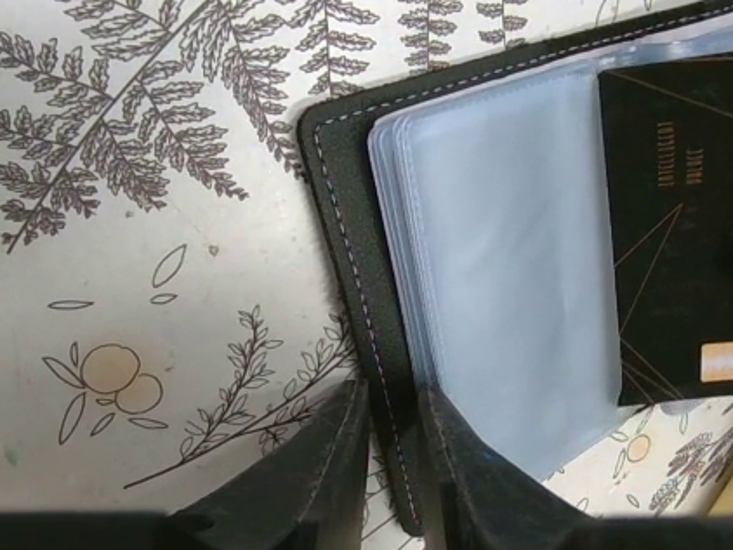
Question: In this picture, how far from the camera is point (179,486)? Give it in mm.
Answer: ~138 mm

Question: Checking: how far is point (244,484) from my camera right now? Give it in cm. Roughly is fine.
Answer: ~9 cm

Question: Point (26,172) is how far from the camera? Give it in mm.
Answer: ~114 mm

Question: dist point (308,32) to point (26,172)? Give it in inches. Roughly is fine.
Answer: ~2 in

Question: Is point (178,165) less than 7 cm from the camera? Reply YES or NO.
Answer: NO

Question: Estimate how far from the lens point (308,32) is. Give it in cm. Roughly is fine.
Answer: ~13 cm

